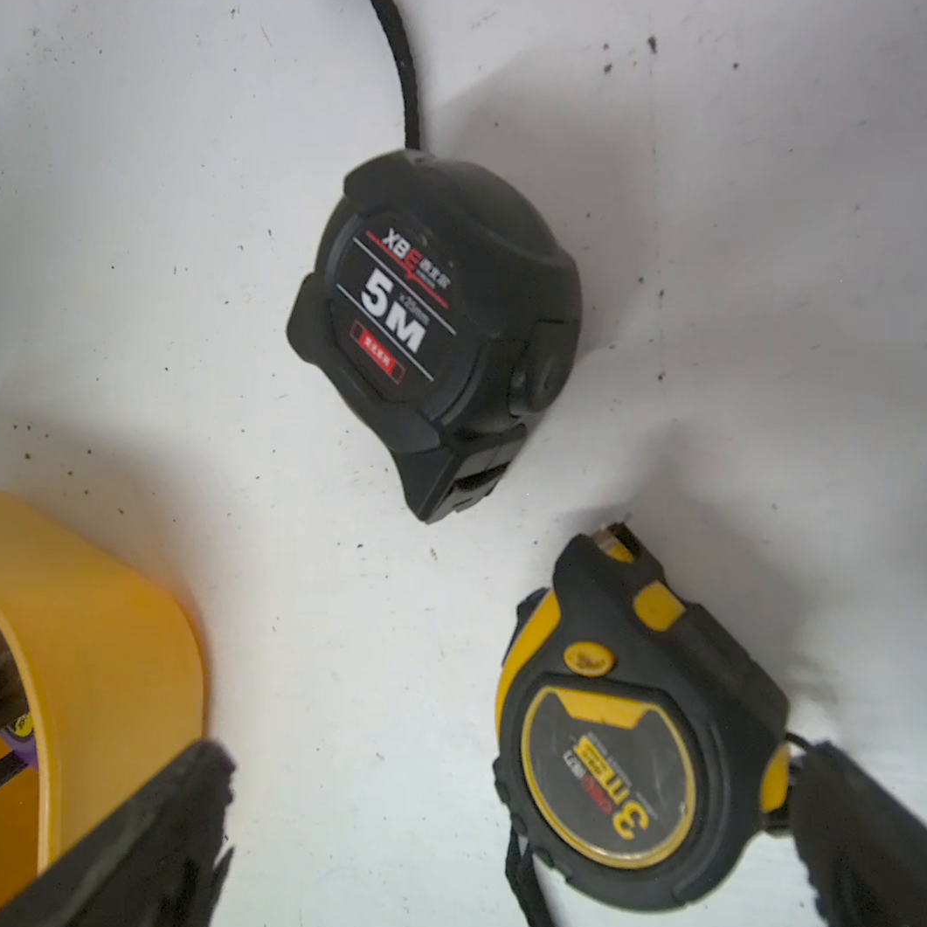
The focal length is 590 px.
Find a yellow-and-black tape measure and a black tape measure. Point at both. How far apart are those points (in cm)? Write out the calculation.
Yellow-and-black tape measure: pixel (635, 737), depth ≈ 12.1 cm
Black tape measure: pixel (436, 329), depth ≈ 13.2 cm
Gap across the image ≈ 9.1 cm
Depth gap = 13.2 - 12.1 = 1.1 cm
Distance = √(gap across the image² + depth gap²) = √(9.1² + 1.1²) = 9.2 cm
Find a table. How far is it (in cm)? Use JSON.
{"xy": [924, 283], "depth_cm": 11.9}
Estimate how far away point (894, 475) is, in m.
0.124
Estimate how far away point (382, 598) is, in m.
0.198
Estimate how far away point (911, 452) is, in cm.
12.2
